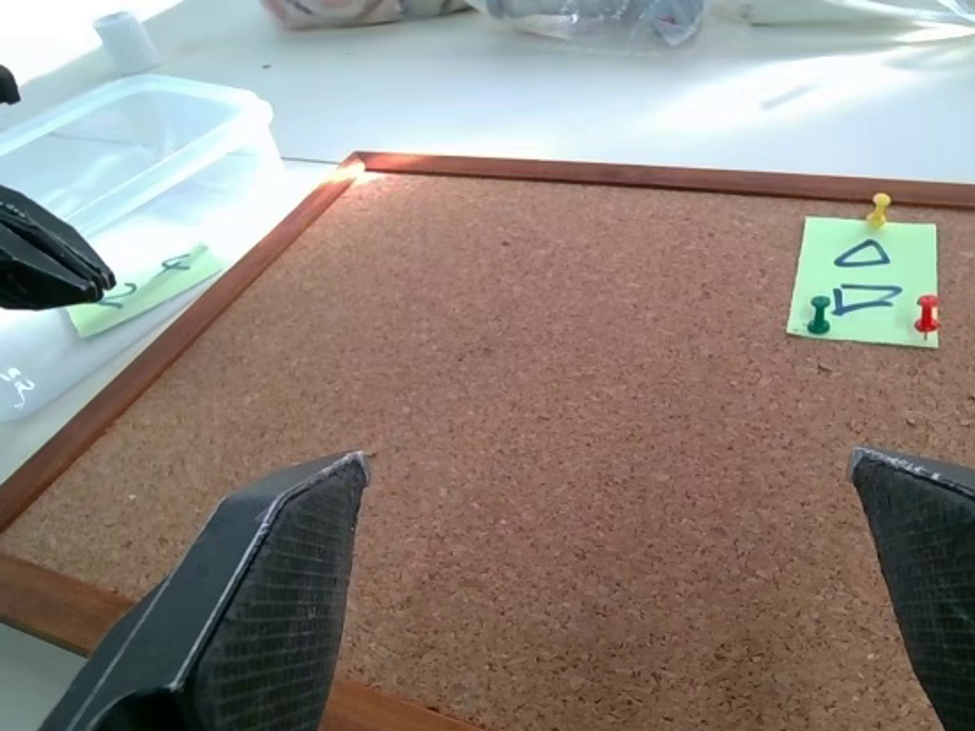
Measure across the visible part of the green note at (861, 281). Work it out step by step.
True size ≈ 5.1 cm
Endpoints: (794, 277), (936, 286)
Size in the image = √((936 − 794)² + (286 − 277)²) = 142 px
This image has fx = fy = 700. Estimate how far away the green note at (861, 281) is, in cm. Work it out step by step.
Distance from the camera = focal length × true size / size in the image = 700 × 5.1 / 142 = 25.1 cm
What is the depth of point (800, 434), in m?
0.22
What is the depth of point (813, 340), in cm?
25.1
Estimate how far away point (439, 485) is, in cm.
23.2
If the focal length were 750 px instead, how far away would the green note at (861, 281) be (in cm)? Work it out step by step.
Distance from the camera = focal length × true size / size in the image = 750 × 5.1 / 142 = 26.9 cm
